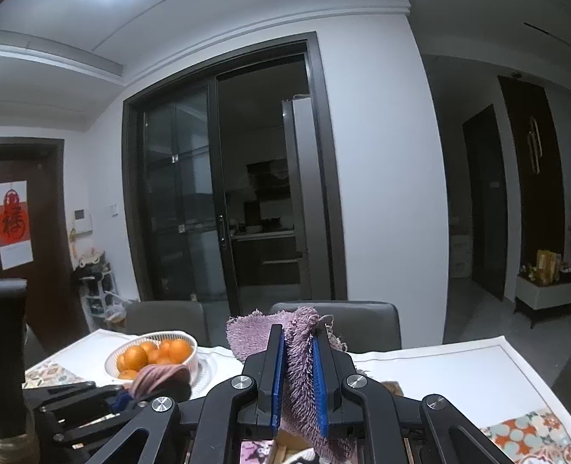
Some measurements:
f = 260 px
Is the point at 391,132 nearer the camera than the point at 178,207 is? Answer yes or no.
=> yes
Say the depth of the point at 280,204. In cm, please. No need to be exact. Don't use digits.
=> three hundred seventy centimetres
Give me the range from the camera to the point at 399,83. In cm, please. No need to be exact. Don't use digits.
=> one hundred nineteen centimetres
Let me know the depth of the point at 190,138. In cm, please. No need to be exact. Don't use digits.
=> one hundred sixty-seven centimetres
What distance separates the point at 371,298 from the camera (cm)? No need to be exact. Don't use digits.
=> one hundred thirty-six centimetres
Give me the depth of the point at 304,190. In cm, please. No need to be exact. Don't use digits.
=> one hundred sixty centimetres
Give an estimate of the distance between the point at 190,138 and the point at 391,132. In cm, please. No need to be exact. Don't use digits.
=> one hundred twenty-nine centimetres
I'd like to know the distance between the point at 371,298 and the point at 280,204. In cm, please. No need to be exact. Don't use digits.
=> two hundred fifty-two centimetres
